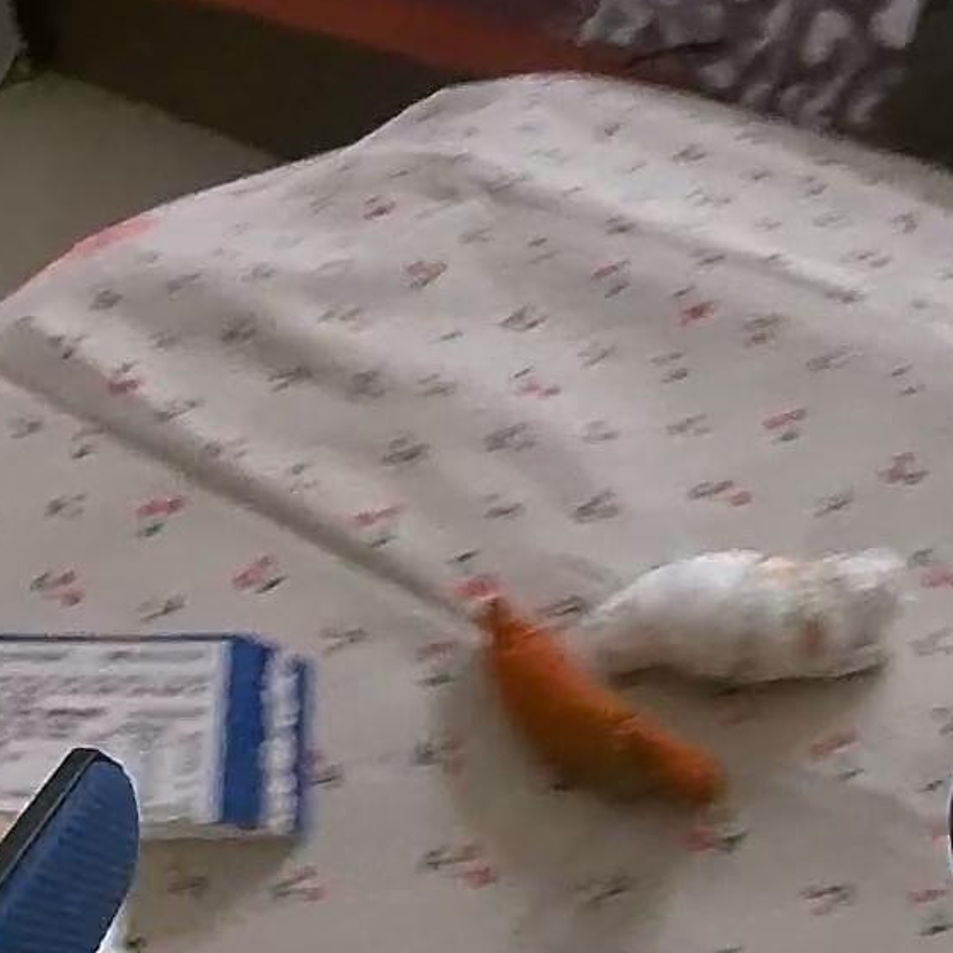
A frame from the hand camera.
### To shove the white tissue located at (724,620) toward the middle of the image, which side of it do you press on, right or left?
Right.

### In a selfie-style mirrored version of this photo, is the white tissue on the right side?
No.

